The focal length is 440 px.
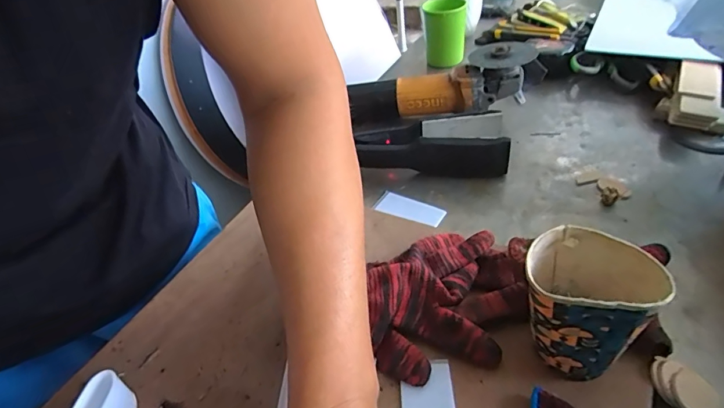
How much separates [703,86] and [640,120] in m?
0.076

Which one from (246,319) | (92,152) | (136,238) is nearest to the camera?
(92,152)

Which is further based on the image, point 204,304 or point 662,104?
point 662,104

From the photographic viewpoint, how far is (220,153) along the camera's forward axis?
1.276m

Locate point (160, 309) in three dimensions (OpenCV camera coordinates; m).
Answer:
(-0.198, 0.103, 0.424)

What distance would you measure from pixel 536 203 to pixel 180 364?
0.402m

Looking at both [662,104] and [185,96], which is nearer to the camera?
[662,104]

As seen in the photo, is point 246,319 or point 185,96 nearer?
point 246,319

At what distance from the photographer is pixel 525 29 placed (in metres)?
0.780

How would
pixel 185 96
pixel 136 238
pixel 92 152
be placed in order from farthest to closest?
pixel 185 96 > pixel 136 238 > pixel 92 152

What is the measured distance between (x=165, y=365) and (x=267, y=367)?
0.093 m

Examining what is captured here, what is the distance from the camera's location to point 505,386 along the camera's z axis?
340 millimetres

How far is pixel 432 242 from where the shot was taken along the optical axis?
429 millimetres

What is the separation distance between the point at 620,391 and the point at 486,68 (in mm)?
409

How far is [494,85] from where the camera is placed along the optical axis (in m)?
0.593

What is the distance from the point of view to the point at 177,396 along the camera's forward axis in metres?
0.360

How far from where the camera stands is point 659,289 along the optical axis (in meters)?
0.290

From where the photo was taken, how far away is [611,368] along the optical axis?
336 mm

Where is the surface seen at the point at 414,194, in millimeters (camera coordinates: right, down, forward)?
(65, -13, 551)

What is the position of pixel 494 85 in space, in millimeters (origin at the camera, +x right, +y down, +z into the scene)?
(177, -160, 592)

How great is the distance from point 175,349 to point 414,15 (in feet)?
8.624

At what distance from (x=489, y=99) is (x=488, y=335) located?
35.7 cm

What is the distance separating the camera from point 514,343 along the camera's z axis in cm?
35.6
